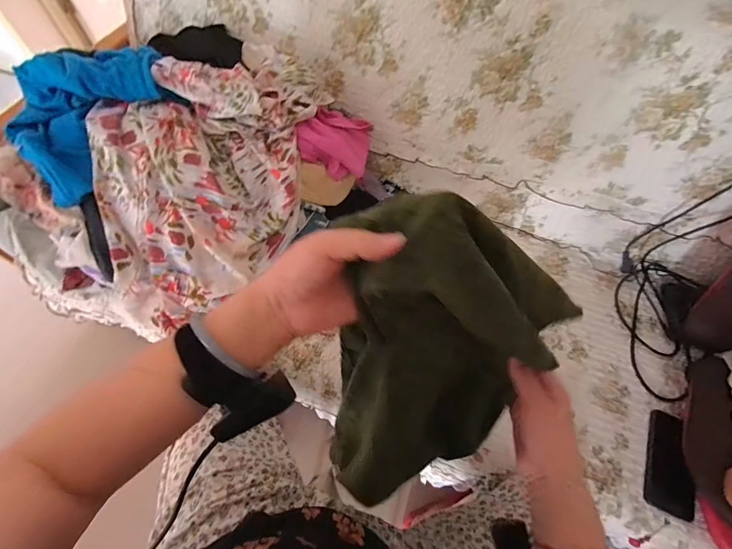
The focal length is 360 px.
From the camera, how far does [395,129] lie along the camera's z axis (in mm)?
778

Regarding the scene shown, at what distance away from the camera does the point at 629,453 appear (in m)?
0.659

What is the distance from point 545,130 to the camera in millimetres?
708

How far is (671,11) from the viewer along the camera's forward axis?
564 millimetres

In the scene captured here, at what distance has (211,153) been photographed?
63.0cm

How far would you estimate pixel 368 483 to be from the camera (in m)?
0.411

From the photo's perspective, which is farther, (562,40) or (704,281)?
(704,281)

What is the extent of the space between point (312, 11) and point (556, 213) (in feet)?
2.126

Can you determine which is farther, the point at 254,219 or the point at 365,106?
the point at 365,106

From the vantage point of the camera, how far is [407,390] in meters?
0.356

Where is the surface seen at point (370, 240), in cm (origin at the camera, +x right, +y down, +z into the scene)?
(0.3, -2.4, 25.2)

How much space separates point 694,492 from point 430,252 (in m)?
0.741

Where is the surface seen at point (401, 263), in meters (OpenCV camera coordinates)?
(0.026, -0.008, 0.257)

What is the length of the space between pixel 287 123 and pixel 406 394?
501mm

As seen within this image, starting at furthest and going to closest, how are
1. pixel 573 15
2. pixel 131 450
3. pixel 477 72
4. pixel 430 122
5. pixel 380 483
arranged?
pixel 430 122
pixel 477 72
pixel 573 15
pixel 380 483
pixel 131 450

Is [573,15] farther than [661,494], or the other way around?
[661,494]

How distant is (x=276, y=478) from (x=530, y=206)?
2.371 ft

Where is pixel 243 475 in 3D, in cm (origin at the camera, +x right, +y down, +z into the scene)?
(-16.3, 26.7, 48.0)

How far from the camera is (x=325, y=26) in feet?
2.318

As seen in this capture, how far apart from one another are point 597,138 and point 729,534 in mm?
701

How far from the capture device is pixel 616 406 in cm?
69.3

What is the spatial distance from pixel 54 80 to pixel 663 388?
1218 mm

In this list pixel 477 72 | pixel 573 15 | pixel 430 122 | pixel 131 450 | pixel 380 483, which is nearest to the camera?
pixel 131 450
